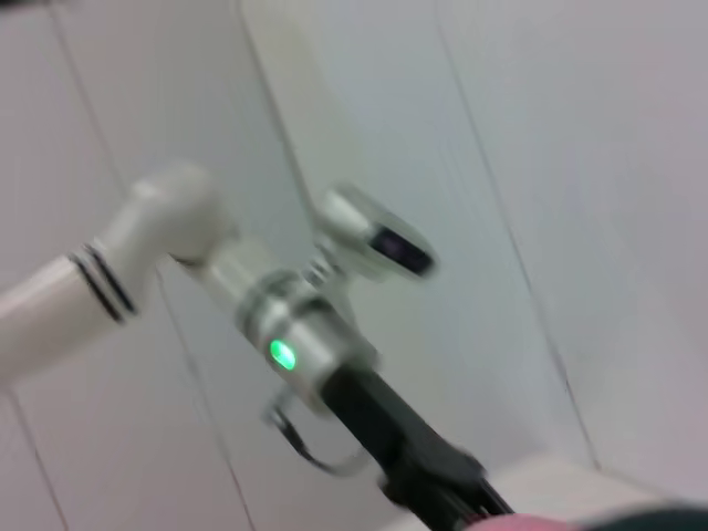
1. What depth does the camera see the spot at pixel (x=686, y=163) at? A rough figure will do.
0.48 meters
